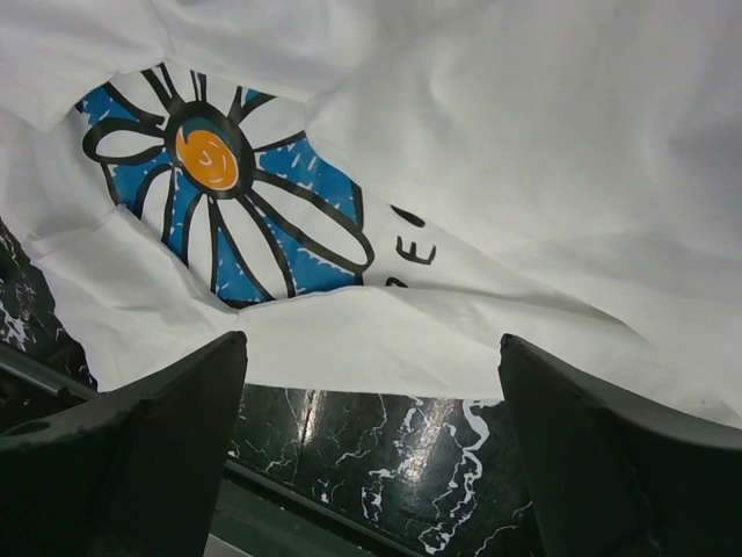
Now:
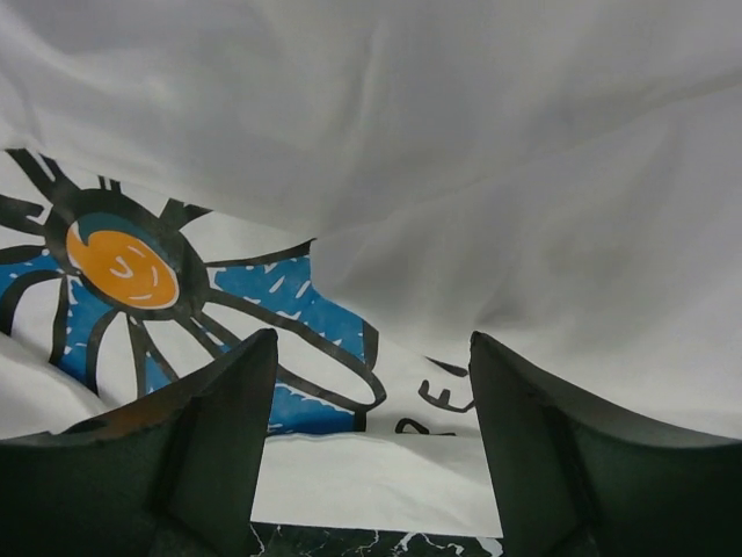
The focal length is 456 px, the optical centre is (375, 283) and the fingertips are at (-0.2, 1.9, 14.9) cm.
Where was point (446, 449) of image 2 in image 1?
[422, 302]
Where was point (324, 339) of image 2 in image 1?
[328, 204]
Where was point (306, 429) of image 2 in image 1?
[320, 288]
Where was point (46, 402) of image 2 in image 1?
[158, 270]
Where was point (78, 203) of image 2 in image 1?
[183, 112]
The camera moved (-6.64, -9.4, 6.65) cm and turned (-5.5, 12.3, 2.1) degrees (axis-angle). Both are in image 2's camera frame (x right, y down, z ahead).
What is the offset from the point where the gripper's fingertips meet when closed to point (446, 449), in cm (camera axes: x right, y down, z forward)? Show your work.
Match in image 1: (422, 302)
Lens distortion: small
Corrected for the turn = (422, 302) rotated by (5.5, -12.3, -2.1) degrees = (324, 258)
Parallax in y = 258 - 449 = -191 px
Pixels from centre = 258 - 283 = -25 px
Depth = (focal length · move down - pixels from centre · move ahead) / parallax = (456 · (-9.4) - (-25) · 6.65) / (-191) = (-4286.4 - (-166.25)) / (-191) = -4120.15 / (-191) = 21.6 cm
Right of the camera = (x - centre x) · depth / focal length = (446 - 375) · 21.6 / 456 = 3.4 cm
Down from the camera = (y - centre y) · depth / focal length = (449 - 283) · 21.6 / 456 = 7.9 cm
From the fingertips = (right, down, depth) - fingertips = (3.4, 7.9, 21.6) - (-0.2, 1.9, 14.9) = (3.6, 6.0, 6.7) cm
Between the fingers? no
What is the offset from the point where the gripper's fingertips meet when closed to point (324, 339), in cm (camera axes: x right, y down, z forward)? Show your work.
Match in image 1: (328, 204)
Lens distortion: small
Corrected for the turn = (328, 204) rotated by (5.5, -12.3, -2.1) degrees = (219, 157)
Parallax in y = 157 - 339 = -182 px
Pixels from centre = 157 - 283 = -126 px
Depth = (focal length · move down - pixels from centre · move ahead) / parallax = (456 · (-9.4) - (-126) · 6.65) / (-182) = (-4286.4 - (-837.9)) / (-182) = -3448.5 / (-182) = 18.9 cm
Right of the camera = (x - centre x) · depth / focal length = (324 - 375) · 18.9 / 456 = -2.1 cm
Down from the camera = (y - centre y) · depth / focal length = (339 - 283) · 18.9 / 456 = 2.3 cm
From the fingertips = (right, down, depth) - fingertips = (-2.1, 2.3, 18.9) - (-0.2, 1.9, 14.9) = (-1.9, 0.4, 4.0) cm
Between the fingers? no
